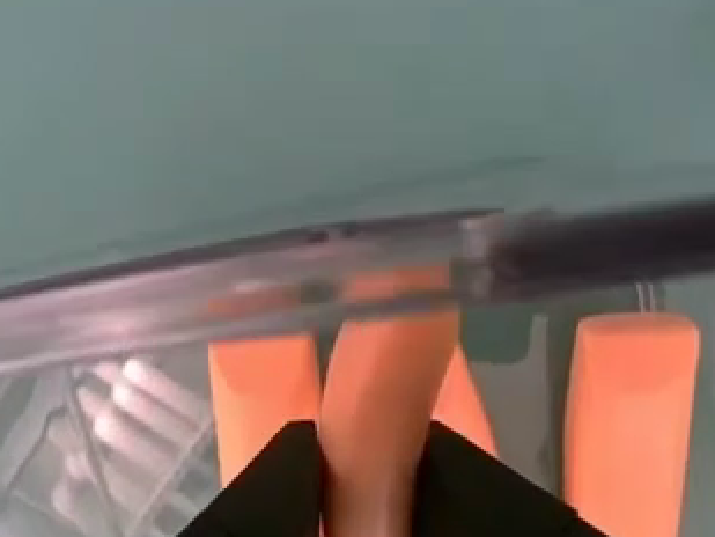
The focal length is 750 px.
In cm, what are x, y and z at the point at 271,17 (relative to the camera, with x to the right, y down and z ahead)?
(-1.4, -4.1, 12.4)

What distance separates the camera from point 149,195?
132 millimetres

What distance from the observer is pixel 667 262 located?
133 mm

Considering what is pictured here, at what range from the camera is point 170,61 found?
126 millimetres

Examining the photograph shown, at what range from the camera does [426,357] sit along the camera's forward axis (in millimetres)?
91

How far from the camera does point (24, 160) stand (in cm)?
13.0

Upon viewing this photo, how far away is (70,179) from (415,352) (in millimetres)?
75

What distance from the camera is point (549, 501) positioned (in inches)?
3.11

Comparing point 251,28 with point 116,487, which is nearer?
point 251,28

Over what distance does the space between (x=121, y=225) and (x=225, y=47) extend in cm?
3.6

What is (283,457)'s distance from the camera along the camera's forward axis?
0.287 feet

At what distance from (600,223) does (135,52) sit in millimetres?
84

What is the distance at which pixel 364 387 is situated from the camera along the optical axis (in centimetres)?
9.1

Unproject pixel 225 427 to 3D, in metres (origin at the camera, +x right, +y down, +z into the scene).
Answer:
(-0.022, 0.027, 0.123)

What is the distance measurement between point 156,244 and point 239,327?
0.070 feet

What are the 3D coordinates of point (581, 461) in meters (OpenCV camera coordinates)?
(0.037, 0.033, 0.128)

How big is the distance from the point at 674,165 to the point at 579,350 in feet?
0.11

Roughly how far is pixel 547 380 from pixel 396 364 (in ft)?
0.18

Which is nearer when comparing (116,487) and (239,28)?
(239,28)

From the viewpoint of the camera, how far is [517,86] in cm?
12.7
